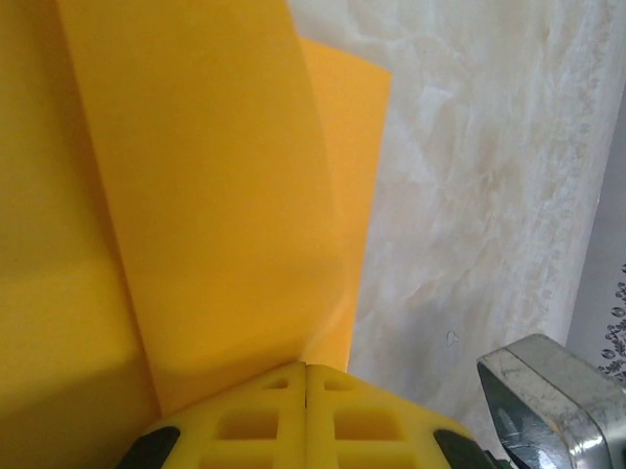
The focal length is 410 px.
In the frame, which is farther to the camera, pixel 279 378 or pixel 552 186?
pixel 552 186

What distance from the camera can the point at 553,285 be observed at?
36.6 centimetres

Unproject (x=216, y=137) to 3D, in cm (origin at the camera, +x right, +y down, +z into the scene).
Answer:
(-1.6, -1.6, 6.6)

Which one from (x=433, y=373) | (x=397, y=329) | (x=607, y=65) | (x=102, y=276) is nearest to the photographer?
(x=102, y=276)

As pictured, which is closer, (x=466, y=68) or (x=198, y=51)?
(x=198, y=51)

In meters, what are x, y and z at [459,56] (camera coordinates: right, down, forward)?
(0.047, -0.057, 0.133)

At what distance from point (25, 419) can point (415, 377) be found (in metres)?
0.132

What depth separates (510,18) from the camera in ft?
0.528

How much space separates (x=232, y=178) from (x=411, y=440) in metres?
0.050

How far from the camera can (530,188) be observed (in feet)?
0.774

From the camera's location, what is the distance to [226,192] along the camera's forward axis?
70 mm

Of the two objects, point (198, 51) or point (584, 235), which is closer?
point (198, 51)

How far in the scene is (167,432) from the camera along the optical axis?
2.42 inches

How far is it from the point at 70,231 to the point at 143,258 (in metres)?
0.011

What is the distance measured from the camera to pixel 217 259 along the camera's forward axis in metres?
0.071

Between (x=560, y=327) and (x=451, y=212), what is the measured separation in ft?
1.295

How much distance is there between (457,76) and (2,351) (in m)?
0.137

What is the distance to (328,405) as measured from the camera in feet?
0.233

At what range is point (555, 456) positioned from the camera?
107 millimetres

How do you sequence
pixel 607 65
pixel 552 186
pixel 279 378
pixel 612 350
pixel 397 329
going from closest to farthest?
1. pixel 279 378
2. pixel 397 329
3. pixel 552 186
4. pixel 607 65
5. pixel 612 350

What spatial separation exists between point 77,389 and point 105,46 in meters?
0.047

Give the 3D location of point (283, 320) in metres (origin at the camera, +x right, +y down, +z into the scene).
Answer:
(-0.006, 0.018, 0.086)

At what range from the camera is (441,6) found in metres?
0.118
